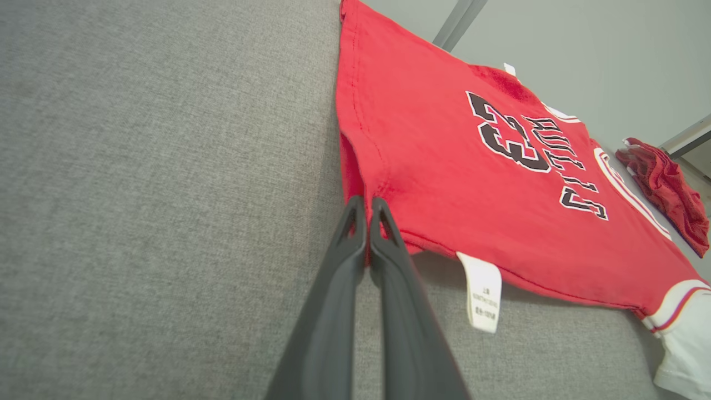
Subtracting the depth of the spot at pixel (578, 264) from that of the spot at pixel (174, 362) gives -10 centimeters.
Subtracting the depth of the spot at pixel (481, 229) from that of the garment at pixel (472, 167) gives 3 centimeters.
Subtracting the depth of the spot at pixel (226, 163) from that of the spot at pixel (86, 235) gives -4 centimeters.
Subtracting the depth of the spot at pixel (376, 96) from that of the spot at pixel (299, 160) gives -6 centimeters.
